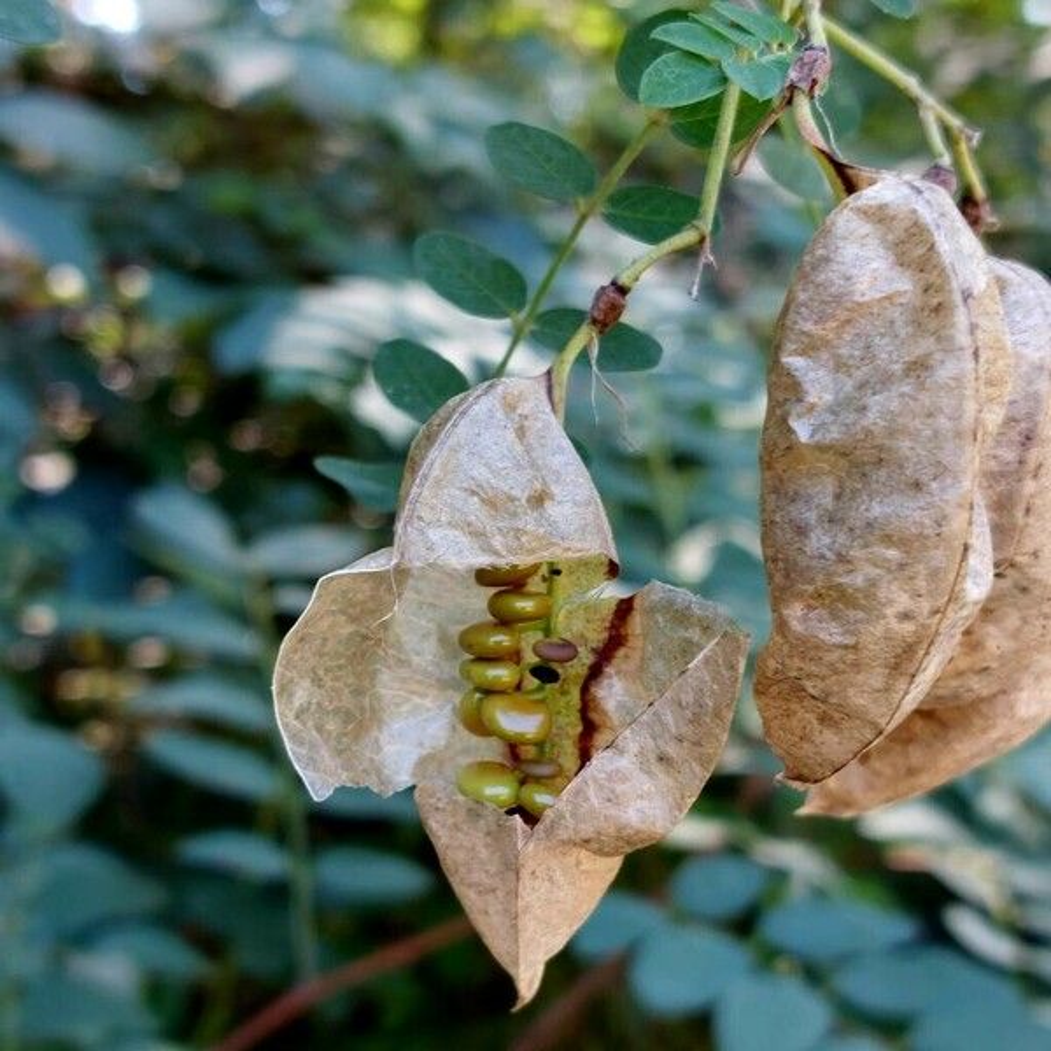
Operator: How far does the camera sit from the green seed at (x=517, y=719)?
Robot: Approximately 0.192 meters.
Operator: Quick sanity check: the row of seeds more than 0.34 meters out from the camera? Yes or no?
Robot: No
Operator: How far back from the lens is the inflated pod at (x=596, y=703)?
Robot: 0.194 meters or so.
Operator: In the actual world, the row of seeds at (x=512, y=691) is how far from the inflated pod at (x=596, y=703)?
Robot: roughly 0.007 meters
